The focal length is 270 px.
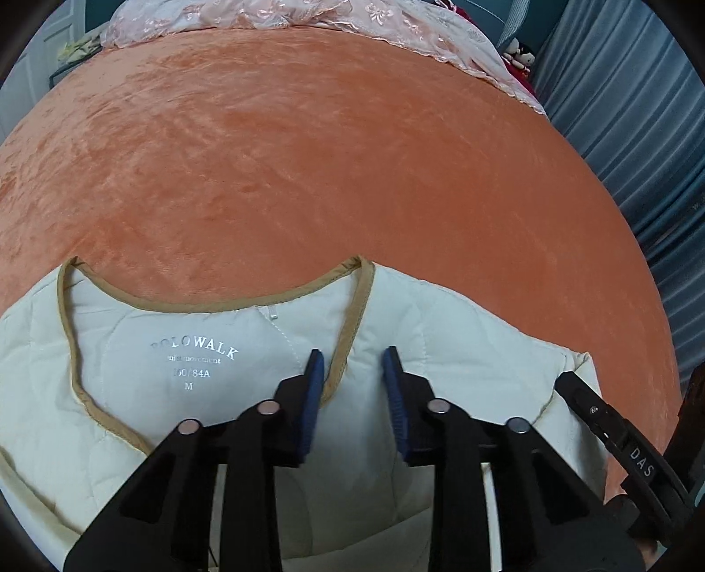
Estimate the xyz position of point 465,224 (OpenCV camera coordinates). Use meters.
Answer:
(0.092, -0.050, 0.203)

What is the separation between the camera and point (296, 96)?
0.799ft

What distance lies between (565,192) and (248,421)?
54.9 cm

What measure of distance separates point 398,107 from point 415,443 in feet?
1.151

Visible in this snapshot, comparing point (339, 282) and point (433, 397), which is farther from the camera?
point (339, 282)

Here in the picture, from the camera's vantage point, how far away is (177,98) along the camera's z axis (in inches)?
8.07

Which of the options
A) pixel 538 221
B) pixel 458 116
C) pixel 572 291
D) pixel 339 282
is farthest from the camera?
pixel 458 116

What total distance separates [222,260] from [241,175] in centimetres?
7.1

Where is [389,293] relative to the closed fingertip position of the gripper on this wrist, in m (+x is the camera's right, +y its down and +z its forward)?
(0.018, -0.031, 0.001)

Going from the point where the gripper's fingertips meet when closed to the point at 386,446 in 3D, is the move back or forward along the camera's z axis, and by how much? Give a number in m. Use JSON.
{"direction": "back", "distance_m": 0.030}

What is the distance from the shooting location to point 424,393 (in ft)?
0.293

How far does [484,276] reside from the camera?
182mm

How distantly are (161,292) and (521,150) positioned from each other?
525mm

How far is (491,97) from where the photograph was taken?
0.538 m

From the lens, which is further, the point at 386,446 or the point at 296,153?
the point at 296,153

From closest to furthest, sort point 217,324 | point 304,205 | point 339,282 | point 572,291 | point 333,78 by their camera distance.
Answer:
point 217,324 < point 339,282 < point 304,205 < point 572,291 < point 333,78

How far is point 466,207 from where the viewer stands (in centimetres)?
21.6

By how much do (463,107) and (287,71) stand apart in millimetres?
304

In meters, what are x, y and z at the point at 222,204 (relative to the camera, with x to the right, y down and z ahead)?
(-0.083, -0.052, 0.154)

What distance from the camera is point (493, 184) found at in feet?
0.838

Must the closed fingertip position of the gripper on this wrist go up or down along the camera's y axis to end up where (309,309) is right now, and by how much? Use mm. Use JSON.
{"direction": "up", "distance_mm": 24}

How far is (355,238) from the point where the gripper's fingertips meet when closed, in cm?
7.4

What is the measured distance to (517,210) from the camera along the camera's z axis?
0.245 meters

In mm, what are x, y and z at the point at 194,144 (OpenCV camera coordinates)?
(-131, -117, 174)

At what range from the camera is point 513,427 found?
0.064m

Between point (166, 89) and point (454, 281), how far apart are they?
1.296ft

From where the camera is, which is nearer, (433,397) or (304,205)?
(433,397)
